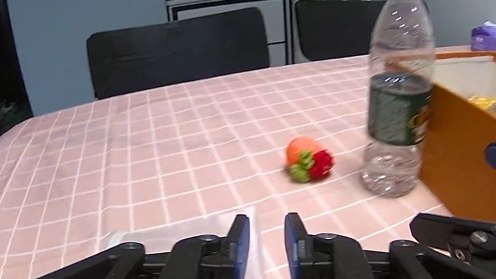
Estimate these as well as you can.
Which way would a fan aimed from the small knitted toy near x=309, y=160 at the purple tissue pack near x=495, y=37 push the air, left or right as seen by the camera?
right

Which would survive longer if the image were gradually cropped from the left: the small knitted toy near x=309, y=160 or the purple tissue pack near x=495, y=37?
the purple tissue pack

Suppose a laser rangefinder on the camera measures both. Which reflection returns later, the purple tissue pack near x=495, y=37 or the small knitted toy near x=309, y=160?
the purple tissue pack

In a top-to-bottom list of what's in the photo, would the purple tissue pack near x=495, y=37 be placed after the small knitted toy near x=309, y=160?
no

